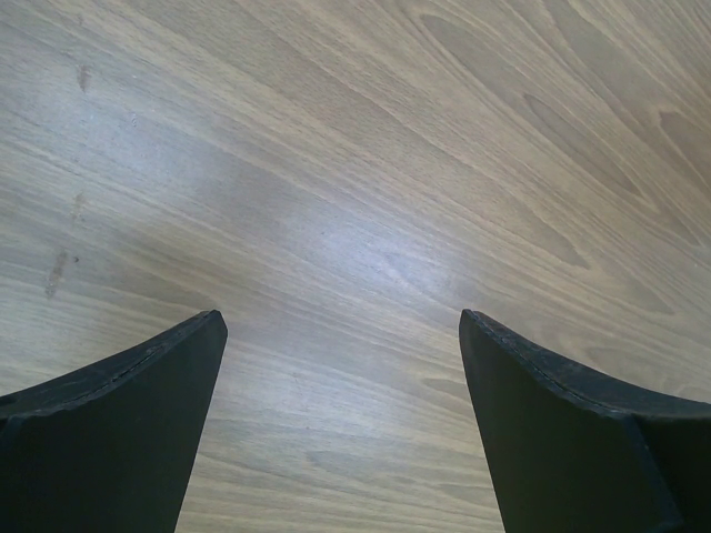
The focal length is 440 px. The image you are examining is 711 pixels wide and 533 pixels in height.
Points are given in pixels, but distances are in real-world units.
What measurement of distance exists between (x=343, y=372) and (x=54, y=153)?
0.633ft

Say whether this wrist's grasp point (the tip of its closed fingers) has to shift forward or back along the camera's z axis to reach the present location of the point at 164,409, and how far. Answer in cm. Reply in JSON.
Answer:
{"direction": "back", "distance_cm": 4.3}

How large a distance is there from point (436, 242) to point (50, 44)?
23.0 cm

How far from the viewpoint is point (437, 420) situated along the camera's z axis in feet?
1.020

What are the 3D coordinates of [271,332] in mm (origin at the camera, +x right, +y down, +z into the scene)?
(-51, 35, 253)

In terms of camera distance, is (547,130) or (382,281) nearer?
(382,281)

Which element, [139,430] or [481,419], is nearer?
[139,430]

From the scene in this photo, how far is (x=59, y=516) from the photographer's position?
72 mm

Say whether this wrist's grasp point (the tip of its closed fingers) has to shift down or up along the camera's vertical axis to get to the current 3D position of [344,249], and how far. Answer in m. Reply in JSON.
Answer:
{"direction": "up", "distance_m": 0.031}

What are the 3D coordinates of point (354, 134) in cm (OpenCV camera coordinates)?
(-0.2, -8.3, 26.0)

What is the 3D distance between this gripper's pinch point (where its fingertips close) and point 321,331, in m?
0.120

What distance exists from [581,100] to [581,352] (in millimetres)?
205

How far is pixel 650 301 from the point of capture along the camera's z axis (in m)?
0.398

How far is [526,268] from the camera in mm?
329

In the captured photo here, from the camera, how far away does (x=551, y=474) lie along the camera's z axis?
83 millimetres

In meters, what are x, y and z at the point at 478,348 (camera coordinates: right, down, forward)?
(0.036, 0.023, 0.132)

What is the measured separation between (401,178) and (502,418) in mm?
193

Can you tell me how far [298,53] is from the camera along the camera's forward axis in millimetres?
240

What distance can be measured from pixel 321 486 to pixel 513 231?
0.222 m

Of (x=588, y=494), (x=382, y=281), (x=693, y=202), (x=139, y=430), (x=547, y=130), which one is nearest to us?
(x=588, y=494)

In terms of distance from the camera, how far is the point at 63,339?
210 mm

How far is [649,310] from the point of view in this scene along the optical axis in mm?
399

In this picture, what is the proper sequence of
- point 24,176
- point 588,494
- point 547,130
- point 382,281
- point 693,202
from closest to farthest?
point 588,494 → point 24,176 → point 382,281 → point 547,130 → point 693,202

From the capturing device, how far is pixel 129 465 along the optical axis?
0.296 feet

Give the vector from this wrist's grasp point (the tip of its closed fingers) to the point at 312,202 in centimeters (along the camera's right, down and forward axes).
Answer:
(-2.1, -5.7, 10.5)

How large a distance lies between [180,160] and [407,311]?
0.164m

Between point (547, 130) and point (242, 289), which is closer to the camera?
point (242, 289)
